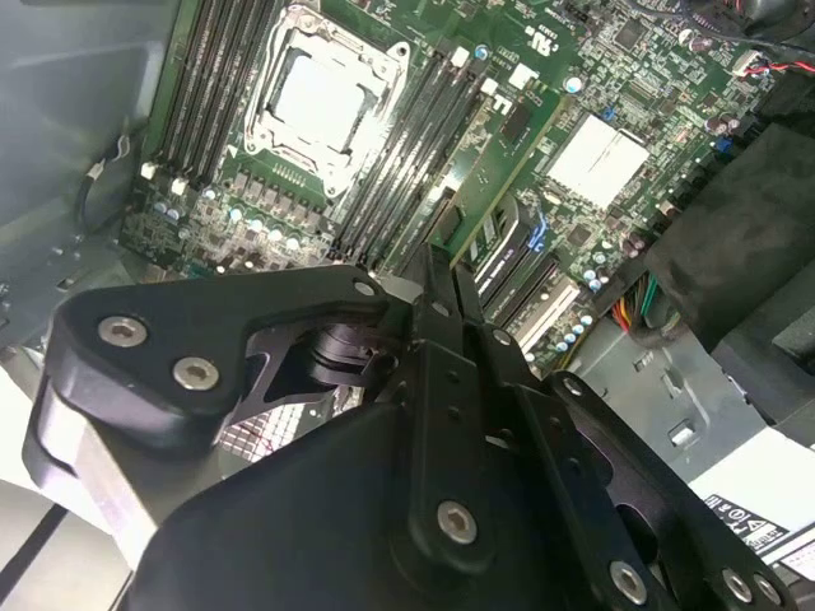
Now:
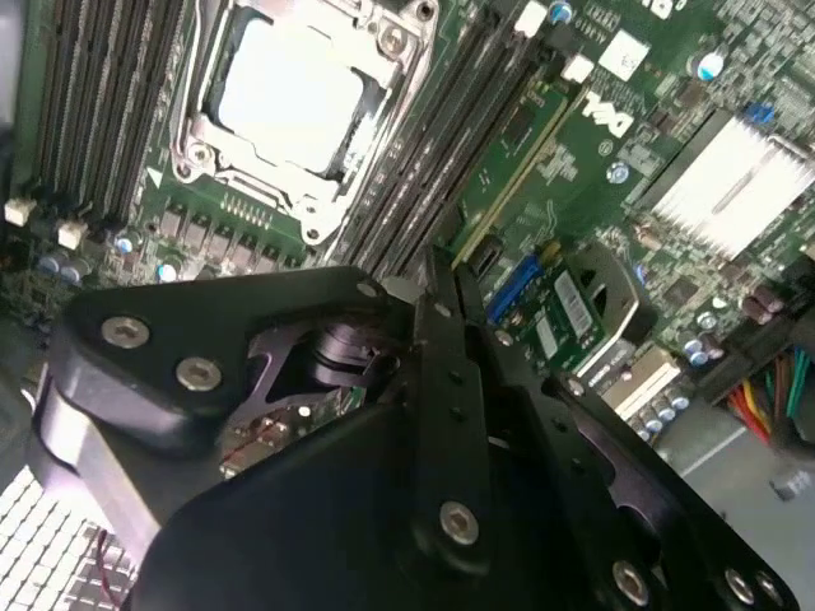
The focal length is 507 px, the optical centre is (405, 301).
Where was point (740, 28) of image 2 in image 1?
[593, 62]
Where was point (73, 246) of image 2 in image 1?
[180, 193]
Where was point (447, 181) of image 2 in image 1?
[417, 155]
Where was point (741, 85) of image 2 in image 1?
[599, 97]
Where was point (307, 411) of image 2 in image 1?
hidden
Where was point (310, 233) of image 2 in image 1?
[329, 190]
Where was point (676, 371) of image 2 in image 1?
[577, 291]
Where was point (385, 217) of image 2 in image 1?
[377, 180]
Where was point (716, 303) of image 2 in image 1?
[604, 245]
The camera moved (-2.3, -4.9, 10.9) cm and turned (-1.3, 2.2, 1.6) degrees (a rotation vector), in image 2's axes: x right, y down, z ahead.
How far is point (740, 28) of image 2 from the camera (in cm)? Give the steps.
Match in image 1: (593, 62)
Lens distortion: small
Without the rotation = (593, 62) rotated by (1.3, -2.2, -1.6) degrees = (566, 46)
Disparity in x = 566 − 740 = -174 px
Pixels from centre = 566 − 405 = 161 px
Depth = (focal length × move right − pixels from centre × move ahead) / disparity = (507 × (-2.3) − 161 × 10.9) / (-174) = (-1166.1 − 1754.9) / (-174) = -2921 / (-174) = 16.8 cm
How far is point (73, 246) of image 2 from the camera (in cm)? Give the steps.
Match in image 1: (180, 193)
Lens distortion: small
Without the rotation = (180, 193) rotated by (1.3, -2.2, -1.6) degrees = (152, 186)
Disparity in x = 152 − 73 = 79 px
Pixels from centre = 152 − 405 = -253 px
Depth = (focal length × move right − pixels from centre × move ahead) / disparity = (507 × (-2.3) − (-253) × 10.9) / 79 = (-1166.1 − (-2757.7)) / 79 = 1591.6 / 79 = 20.1 cm
